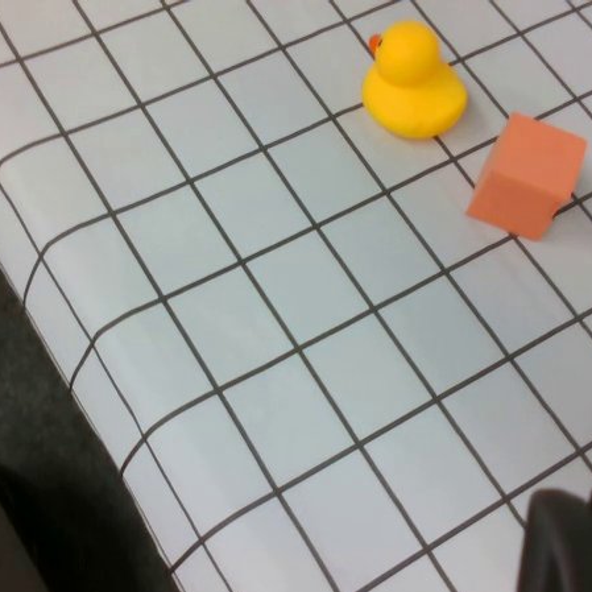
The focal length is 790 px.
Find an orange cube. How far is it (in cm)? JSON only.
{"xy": [526, 173], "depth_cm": 35.1}
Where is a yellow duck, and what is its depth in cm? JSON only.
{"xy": [414, 87], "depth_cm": 37.9}
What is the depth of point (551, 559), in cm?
9.8
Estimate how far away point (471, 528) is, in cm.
32.8
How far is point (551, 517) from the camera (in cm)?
10.2
